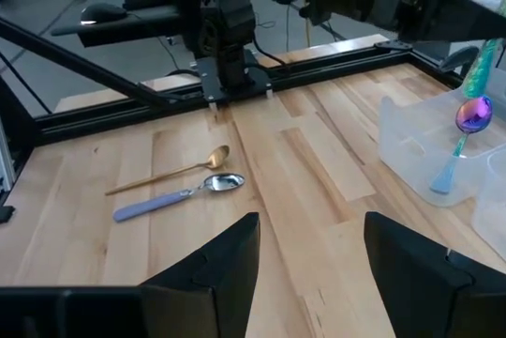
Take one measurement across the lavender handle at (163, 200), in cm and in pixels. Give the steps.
Physical size ≈ 9.6 cm
Edges: (114, 217), (191, 191)
Apparent size = sqrt((191 - 114)^2 + (217 - 191)^2) = 81 px
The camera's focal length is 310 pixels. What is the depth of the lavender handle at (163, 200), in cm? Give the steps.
Distance = focal length * physical size / apparent size = 310 * 9.6 / 81 = 36.7 cm
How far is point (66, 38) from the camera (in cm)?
84.5
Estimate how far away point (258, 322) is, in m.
0.266
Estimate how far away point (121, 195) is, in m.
0.402
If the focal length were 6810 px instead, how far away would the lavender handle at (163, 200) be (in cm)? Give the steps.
Distance = focal length * physical size / apparent size = 6810 * 9.6 / 81 = 807.1 cm
